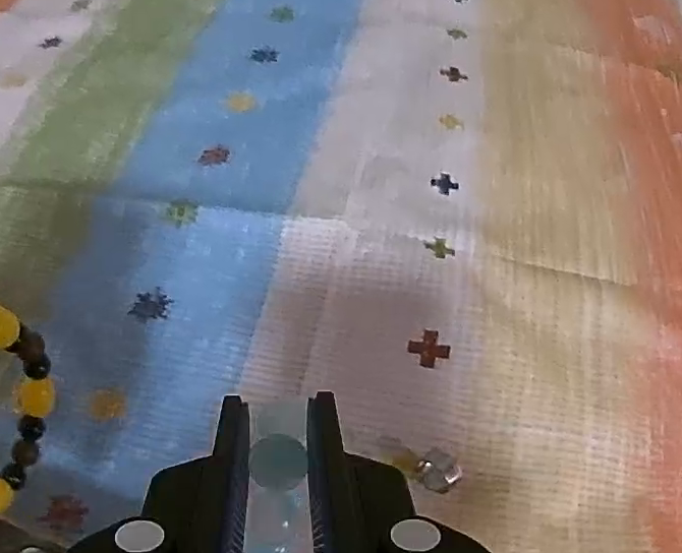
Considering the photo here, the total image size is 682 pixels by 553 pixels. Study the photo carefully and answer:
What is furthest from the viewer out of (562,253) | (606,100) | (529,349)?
(606,100)

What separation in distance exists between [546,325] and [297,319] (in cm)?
12.6

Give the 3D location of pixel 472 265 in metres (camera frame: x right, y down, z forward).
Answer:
(0.070, -0.006, 0.328)

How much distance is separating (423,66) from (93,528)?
37.2cm

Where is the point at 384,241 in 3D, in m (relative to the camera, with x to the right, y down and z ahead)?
(0.023, -0.019, 0.337)

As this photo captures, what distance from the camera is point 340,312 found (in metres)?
0.311

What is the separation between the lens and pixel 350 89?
42.4 centimetres

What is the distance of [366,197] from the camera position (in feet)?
1.170

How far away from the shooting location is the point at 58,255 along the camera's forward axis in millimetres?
334

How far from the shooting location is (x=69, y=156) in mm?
384

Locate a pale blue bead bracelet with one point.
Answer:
(273, 458)

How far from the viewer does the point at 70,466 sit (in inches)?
10.23

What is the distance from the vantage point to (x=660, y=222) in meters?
0.352

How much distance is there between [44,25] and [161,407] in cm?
39.8

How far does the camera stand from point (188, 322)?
0.309 m

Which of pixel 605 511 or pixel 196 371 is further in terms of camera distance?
pixel 196 371

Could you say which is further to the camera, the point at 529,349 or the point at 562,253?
the point at 562,253

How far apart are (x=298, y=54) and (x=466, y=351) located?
10.63 inches
